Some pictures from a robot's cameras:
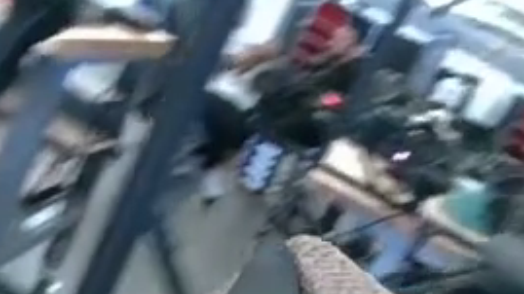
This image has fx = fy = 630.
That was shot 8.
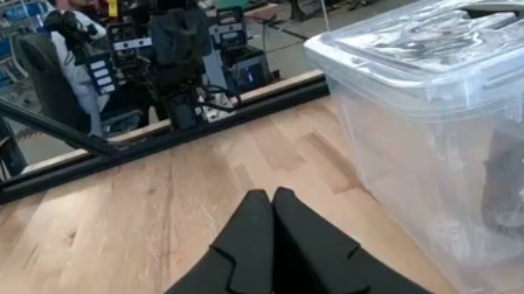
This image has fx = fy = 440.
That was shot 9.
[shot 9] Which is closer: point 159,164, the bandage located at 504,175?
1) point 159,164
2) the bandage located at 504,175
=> 2
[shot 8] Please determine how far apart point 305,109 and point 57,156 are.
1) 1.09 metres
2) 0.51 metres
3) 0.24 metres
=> 1
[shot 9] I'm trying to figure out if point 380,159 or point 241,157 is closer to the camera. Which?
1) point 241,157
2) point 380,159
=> 2
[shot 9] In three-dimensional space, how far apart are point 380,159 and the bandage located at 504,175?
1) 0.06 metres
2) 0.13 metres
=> 2
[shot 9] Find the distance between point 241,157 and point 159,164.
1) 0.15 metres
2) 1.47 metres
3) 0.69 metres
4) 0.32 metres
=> 1
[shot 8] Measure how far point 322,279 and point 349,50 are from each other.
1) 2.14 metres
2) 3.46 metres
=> 2
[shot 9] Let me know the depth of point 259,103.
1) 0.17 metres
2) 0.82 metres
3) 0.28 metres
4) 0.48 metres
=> 2
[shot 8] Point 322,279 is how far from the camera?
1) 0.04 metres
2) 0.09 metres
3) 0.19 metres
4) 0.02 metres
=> 2
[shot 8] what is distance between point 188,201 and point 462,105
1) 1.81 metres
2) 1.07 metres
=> 1
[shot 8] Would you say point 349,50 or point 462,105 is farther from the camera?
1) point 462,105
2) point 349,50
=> 1
